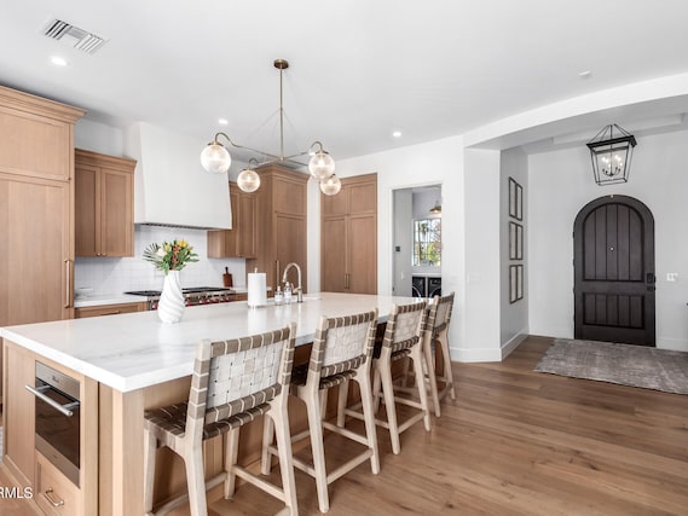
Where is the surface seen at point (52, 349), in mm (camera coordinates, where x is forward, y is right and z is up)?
(1589, -1185, -373)

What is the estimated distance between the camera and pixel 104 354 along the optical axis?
5.06 ft

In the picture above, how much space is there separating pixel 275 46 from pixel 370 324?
209cm

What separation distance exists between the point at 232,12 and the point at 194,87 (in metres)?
1.23

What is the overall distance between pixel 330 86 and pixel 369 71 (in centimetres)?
41

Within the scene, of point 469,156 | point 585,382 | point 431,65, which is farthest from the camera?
point 469,156

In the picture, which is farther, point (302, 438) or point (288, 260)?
point (288, 260)

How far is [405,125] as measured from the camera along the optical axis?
457cm

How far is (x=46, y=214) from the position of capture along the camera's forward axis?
3399 mm

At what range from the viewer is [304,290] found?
651cm

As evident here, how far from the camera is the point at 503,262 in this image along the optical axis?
5.22 meters

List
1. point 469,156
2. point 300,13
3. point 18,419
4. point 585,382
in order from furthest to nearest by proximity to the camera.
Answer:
point 469,156
point 585,382
point 300,13
point 18,419

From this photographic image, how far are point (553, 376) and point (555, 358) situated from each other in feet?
2.67

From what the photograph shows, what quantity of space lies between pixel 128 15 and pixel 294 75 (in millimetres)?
1258

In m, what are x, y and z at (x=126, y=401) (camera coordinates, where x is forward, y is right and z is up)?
(1.36, -0.75, -0.50)

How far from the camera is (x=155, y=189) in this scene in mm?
4366

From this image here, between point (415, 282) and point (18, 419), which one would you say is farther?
point (415, 282)

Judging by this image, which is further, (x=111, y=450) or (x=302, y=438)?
(x=302, y=438)

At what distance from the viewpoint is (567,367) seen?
4.53 m

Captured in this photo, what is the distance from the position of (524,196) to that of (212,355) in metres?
6.09

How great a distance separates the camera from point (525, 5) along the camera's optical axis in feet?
8.00

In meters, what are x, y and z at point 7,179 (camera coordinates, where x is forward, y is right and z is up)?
(3.17, -2.73, 0.64)

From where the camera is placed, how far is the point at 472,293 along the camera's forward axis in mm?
4968
